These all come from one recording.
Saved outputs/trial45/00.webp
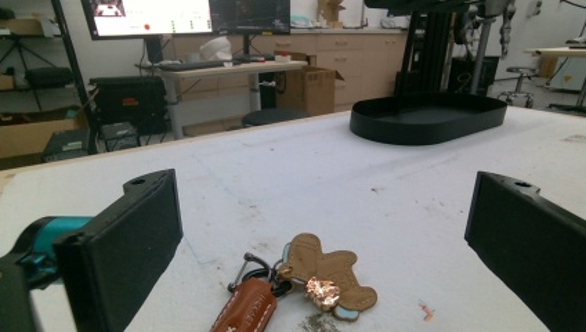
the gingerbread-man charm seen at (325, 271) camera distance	17 centimeters
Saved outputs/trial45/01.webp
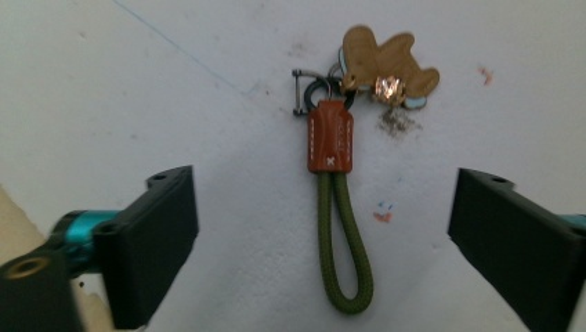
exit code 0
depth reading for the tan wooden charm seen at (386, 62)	16 centimeters
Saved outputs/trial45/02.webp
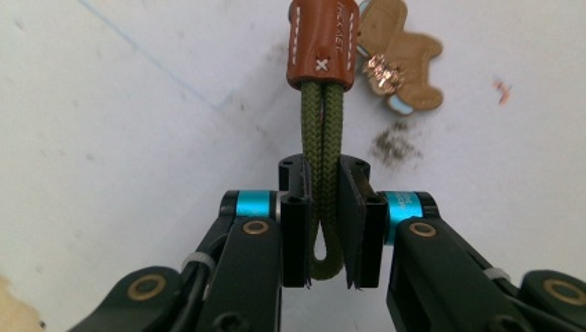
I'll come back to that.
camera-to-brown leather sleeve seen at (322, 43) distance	9 centimeters
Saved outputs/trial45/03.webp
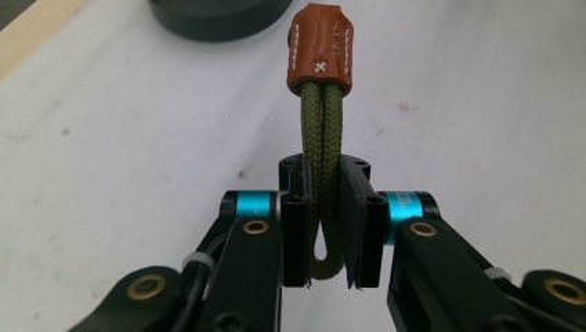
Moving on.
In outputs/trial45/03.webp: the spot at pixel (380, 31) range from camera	29 centimeters
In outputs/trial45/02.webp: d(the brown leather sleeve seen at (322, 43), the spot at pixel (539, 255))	13 centimeters
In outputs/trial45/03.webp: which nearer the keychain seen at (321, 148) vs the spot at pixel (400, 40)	The keychain seen at (321, 148)
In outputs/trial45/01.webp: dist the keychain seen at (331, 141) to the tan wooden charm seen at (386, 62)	5 centimeters
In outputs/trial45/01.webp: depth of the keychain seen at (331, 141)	15 centimeters
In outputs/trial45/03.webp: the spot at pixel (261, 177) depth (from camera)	23 centimeters
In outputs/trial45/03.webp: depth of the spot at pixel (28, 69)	28 centimeters
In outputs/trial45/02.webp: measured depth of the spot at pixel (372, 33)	14 centimeters
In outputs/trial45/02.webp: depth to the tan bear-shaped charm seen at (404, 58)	14 centimeters
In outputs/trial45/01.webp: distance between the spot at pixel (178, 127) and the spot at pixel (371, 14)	13 centimeters
